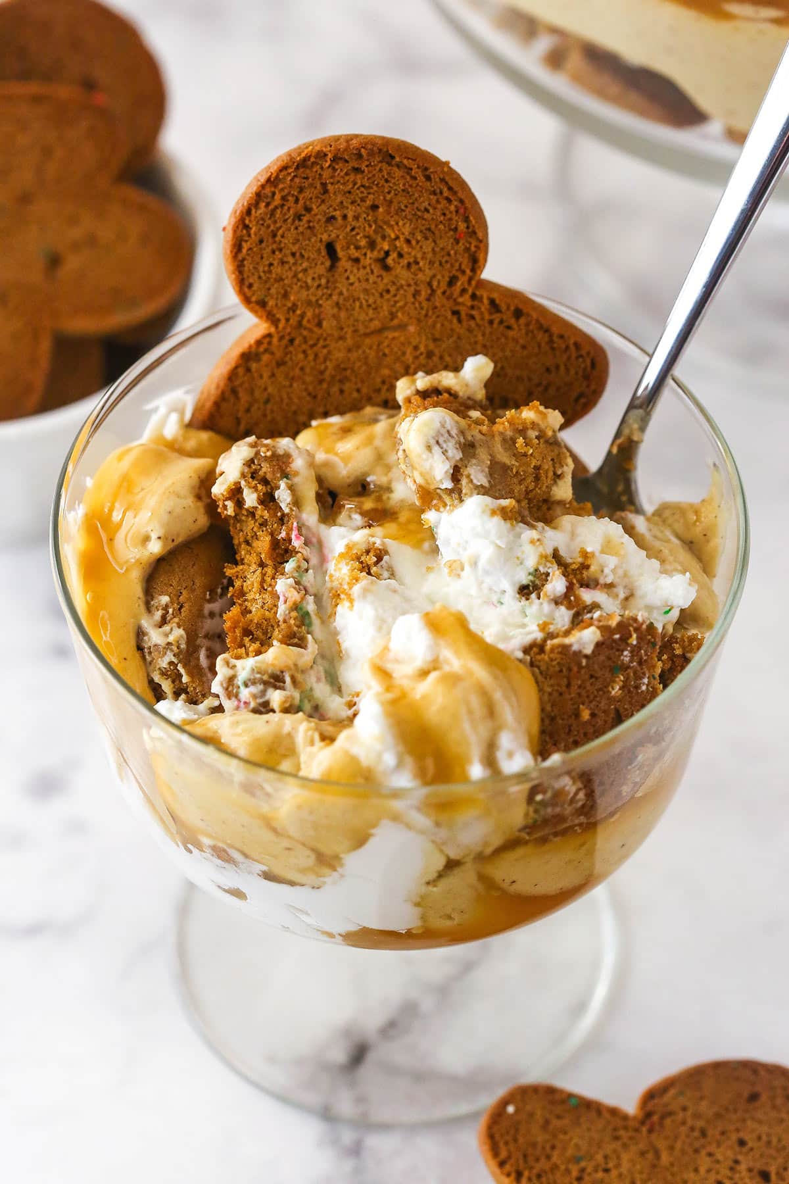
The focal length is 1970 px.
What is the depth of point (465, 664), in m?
0.280
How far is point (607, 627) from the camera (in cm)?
28.8
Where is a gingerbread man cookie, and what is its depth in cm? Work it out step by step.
Position in the image: (377, 295)
Edge pixels: (227, 266), (603, 352)
Apparent size = √((603 − 227)² + (352 − 266)²) = 386 px
Real size ≈ 6.5 cm
Distance = focal length × real size ÷ apparent size = 1970 × 6.5 ÷ 386 = 33.2 cm
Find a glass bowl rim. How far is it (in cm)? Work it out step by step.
Position in the image: (400, 790)
Edge pixels: (50, 544), (726, 624)
Apparent size = √((726 − 50)² + (624 − 544)²) = 681 px
Real size ≈ 10.0 cm
Distance = focal length × real size ÷ apparent size = 1970 × 10.0 ÷ 681 = 28.9 cm
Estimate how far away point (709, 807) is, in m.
0.392
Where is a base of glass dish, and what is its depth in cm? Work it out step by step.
Position in the image: (394, 1011)
Edge pixels: (192, 1011), (603, 1004)
Apparent size = √((603 − 192)² + (1011 − 1004)²) = 411 px
Real size ≈ 7.7 cm
Distance = focal length × real size ÷ apparent size = 1970 × 7.7 ÷ 411 = 36.9 cm
